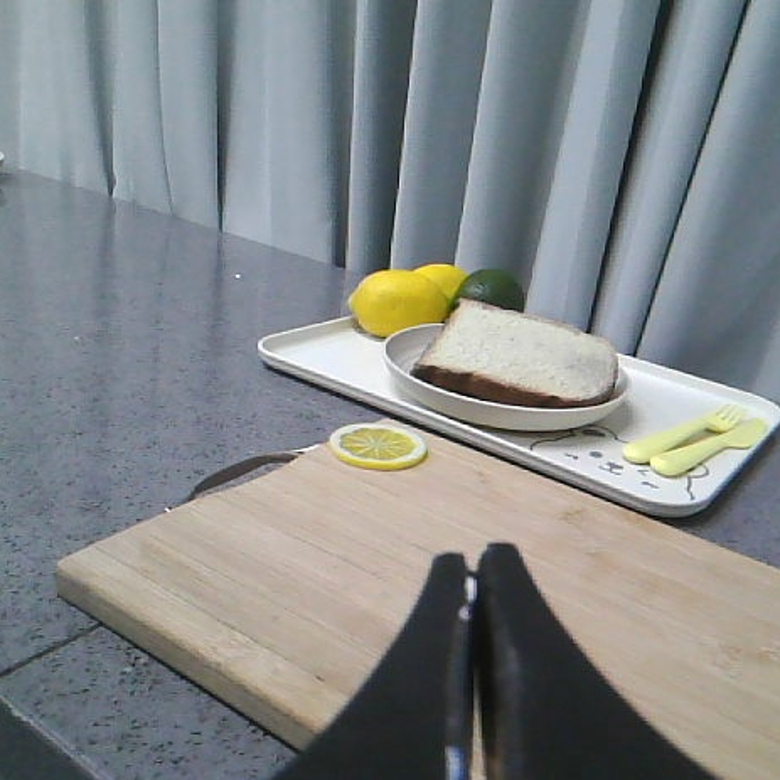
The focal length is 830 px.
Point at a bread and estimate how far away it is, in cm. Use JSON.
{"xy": [494, 354], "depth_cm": 60.7}
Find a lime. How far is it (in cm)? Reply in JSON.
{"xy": [497, 287], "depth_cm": 76.4}
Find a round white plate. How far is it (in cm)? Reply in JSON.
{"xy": [403, 346], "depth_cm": 68.0}
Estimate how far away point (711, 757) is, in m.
0.302
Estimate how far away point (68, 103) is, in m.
1.223
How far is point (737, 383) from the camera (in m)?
0.829
